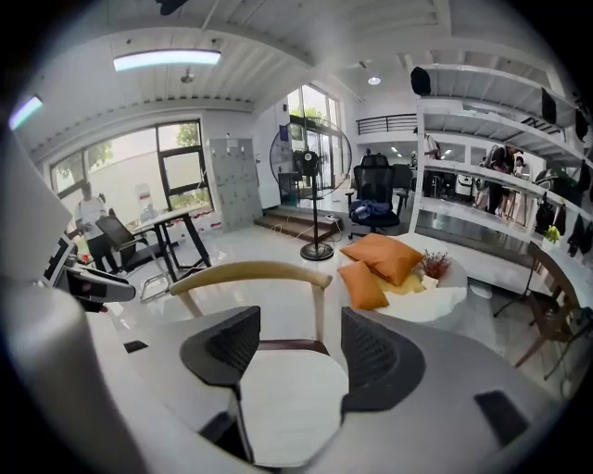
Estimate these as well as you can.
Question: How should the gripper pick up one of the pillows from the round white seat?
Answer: Pinch it gently by an edge or corner and lift slowly so the soft fabric doesn't slip.

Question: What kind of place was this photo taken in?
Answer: A bright indoor workspace with large windows

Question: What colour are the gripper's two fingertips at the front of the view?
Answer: Black

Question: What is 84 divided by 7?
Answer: 84 divided by 7 is 12.

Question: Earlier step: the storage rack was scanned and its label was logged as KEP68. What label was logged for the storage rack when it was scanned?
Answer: The storage rack's label was logged as KEP68.

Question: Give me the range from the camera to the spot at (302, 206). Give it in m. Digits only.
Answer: 3.24

